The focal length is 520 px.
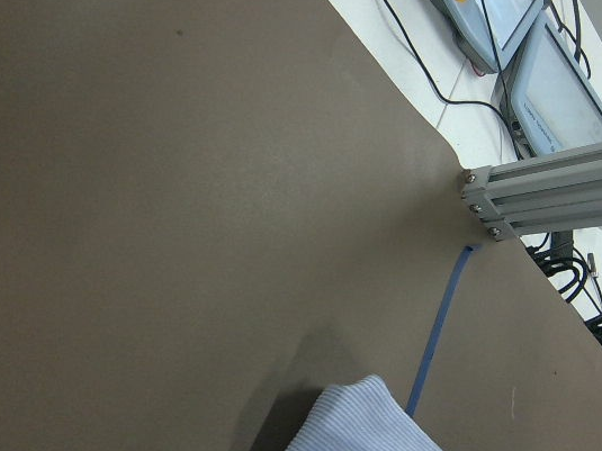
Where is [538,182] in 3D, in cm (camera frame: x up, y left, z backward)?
(3.2, -18.0, -39.1)

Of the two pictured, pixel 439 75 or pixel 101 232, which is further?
pixel 439 75

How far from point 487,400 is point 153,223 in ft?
1.061

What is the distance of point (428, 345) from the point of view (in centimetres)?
40.0

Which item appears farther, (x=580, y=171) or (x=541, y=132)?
(x=541, y=132)

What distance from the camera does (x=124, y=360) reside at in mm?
257

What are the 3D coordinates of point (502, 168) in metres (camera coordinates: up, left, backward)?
(0.048, -0.167, -0.429)

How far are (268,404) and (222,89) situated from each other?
18.6 cm

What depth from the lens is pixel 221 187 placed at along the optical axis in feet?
0.992

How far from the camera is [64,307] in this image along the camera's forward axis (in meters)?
0.243

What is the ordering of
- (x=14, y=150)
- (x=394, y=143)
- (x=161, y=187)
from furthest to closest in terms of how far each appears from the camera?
(x=394, y=143), (x=161, y=187), (x=14, y=150)

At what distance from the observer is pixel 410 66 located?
608 millimetres

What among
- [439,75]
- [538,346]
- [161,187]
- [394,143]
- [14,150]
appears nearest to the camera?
[14,150]

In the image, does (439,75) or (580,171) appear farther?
(439,75)

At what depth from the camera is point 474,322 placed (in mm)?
441

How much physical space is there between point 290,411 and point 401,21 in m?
0.473

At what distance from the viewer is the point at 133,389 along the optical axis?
0.845 ft

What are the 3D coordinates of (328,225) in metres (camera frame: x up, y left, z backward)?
(0.000, -0.018, -0.351)

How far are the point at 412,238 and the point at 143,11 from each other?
244mm

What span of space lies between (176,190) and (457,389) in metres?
0.276

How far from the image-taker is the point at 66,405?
239mm

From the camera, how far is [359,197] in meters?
0.373

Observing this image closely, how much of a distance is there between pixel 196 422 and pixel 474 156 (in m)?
0.516
